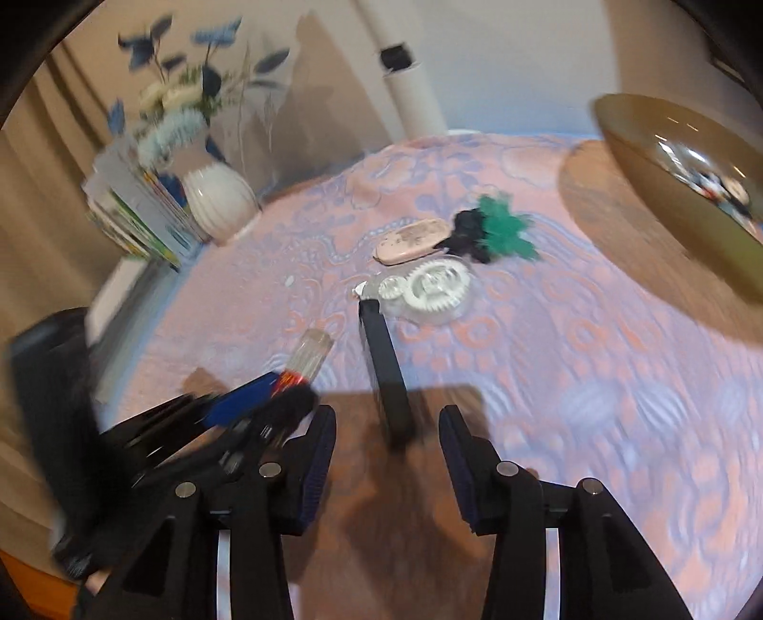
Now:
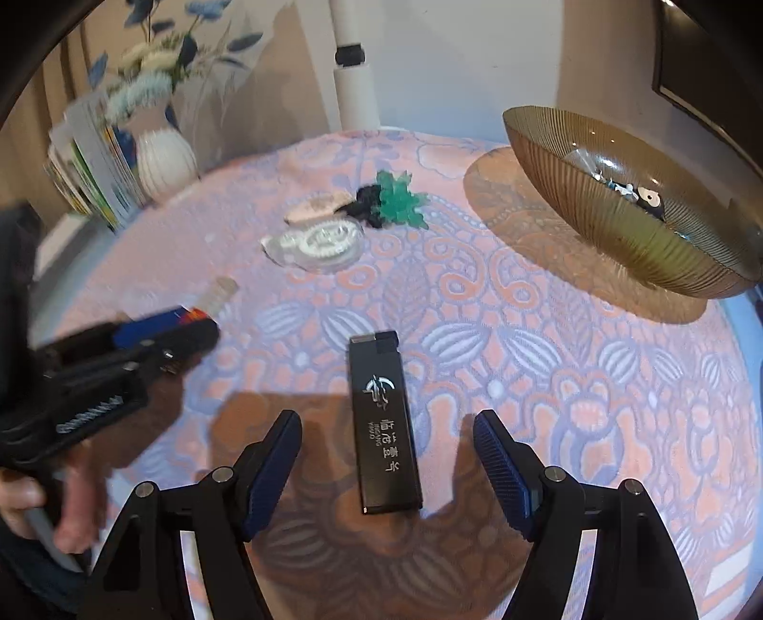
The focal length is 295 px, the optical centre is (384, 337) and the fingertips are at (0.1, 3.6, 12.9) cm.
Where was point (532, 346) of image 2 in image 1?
[661, 400]
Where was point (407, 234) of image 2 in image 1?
[520, 269]
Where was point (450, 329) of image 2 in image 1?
[584, 390]
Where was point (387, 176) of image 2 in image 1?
[489, 202]
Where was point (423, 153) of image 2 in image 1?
[507, 160]
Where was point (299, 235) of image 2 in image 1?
[401, 282]
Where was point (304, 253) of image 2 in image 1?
[414, 307]
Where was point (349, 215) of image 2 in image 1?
[452, 251]
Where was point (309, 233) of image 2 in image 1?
[412, 279]
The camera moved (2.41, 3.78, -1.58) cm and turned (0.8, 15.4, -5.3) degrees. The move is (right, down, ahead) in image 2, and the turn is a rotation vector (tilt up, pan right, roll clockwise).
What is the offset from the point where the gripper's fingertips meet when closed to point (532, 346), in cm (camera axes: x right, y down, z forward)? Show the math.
Match in image 1: (661, 400)
Lens distortion: too large to triangulate
Depth ≈ 13.7 cm
Right of the camera ≈ 7.6 cm
Down from the camera ≈ 0.5 cm
Offset = (right, down, depth) - fingertips = (7.6, 0.5, 13.7) - (0.1, 3.6, 12.9) = (7.5, -3.1, 0.8) cm
Between the fingers? no
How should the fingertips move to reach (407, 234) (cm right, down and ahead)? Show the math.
Match in image 1: (520, 269)
Lens distortion: small
With the camera's turn undone = (520, 269) rotated by (-0.8, -15.4, 5.3) degrees = (437, 287)
Disparity in y = 287 - 234 = 53 px
Pixels from centre = 287 - 337 = -50 px
Depth = (focal length · move down - pixels from centre · move ahead) / disparity = (295 · 3.78 - (-50) · (-1.58)) / 53 = (1115.1 - 79) / 53 = 1036.1 / 53 = 19.5 cm
Right of the camera ≈ 1.5 cm
Down from the camera ≈ -7.1 cm
Offset = (right, down, depth) - fingertips = (1.5, -7.1, 19.5) - (0.1, 3.6, 12.9) = (1.4, -10.7, 6.6) cm
Between the fingers? no
